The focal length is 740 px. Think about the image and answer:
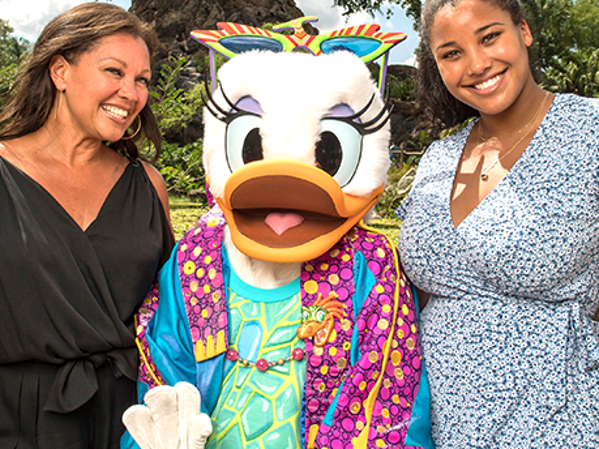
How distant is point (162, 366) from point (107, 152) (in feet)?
2.16

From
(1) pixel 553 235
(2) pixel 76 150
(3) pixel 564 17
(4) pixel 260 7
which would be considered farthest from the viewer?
(3) pixel 564 17

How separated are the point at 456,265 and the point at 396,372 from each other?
26 centimetres

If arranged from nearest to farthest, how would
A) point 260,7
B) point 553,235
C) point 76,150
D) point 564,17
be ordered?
point 553,235, point 76,150, point 260,7, point 564,17

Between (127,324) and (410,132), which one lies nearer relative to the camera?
(127,324)

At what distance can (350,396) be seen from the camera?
156cm

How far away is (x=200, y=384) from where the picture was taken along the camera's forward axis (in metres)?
1.64

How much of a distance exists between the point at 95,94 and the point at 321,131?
1.97 ft

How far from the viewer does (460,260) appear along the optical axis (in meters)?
1.61

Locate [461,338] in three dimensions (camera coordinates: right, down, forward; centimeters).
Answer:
(34, 24, 160)

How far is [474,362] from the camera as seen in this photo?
1.57m

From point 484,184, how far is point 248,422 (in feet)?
2.42

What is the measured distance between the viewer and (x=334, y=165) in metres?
1.65

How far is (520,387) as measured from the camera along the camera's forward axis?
5.04ft

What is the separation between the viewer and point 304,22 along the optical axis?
1.86 m

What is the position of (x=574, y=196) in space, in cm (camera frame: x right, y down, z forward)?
(58, -6, 157)

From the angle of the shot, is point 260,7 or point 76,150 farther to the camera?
point 260,7

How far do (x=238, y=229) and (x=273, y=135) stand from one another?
22 cm

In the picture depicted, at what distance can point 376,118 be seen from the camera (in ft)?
5.64

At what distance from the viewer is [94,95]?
183cm

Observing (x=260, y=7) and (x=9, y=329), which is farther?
(x=260, y=7)

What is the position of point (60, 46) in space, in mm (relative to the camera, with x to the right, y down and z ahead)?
(-611, -456, 1846)

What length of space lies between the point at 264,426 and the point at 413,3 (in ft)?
73.4
